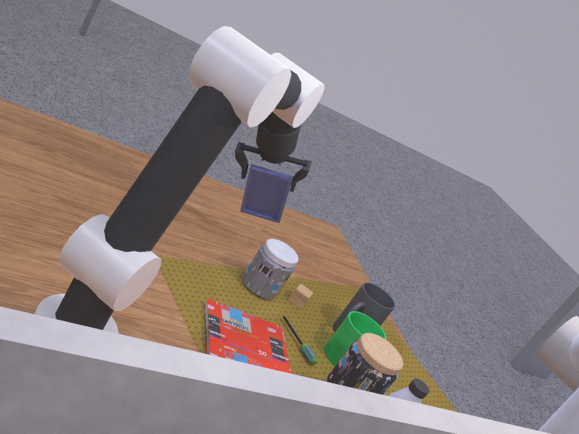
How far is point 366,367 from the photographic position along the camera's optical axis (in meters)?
1.020

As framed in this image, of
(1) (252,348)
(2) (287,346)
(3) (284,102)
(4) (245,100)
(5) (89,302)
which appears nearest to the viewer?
(4) (245,100)

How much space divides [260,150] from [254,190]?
15.3 cm

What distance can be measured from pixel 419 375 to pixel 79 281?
798 millimetres

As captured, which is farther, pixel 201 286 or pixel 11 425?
pixel 201 286

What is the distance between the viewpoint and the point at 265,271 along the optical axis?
1.251 metres

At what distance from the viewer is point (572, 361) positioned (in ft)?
2.611

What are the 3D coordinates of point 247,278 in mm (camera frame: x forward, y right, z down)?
(1275, -81, 121)

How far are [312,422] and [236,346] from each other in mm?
739

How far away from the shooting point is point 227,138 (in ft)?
2.710

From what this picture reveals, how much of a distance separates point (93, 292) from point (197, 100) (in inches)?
11.02

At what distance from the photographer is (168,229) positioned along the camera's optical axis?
1.310 m

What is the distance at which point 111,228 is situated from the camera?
82.7 cm

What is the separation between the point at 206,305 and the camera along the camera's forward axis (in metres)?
1.146

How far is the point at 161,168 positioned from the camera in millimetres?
811

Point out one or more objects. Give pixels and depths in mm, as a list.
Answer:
- tray (265, 193): 1318 mm
- cube (300, 296): 1320 mm
- jar (270, 269): 1247 mm
- screwdriver (304, 347): 1191 mm

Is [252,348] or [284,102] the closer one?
[284,102]

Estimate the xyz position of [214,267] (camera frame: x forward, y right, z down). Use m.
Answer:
(1.281, -0.147, 0.100)
